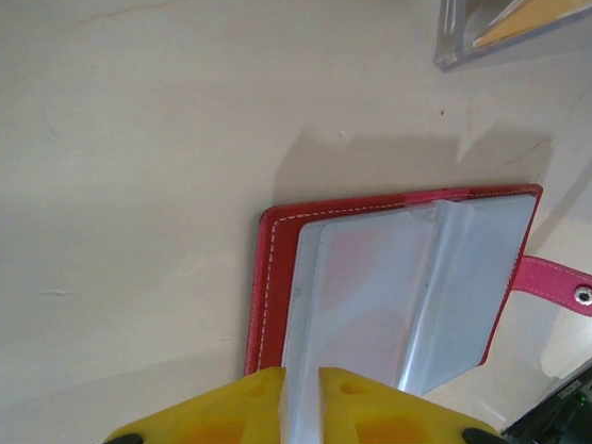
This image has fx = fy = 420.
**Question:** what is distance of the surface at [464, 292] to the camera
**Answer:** 0.184 m.

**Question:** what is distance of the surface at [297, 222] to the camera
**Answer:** 0.117 m.

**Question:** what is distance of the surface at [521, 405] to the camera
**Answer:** 0.336 m.

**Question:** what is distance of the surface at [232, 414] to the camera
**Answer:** 0.070 m.

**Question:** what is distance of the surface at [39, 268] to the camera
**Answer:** 0.088 m.

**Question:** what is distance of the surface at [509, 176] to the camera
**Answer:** 0.190 m.

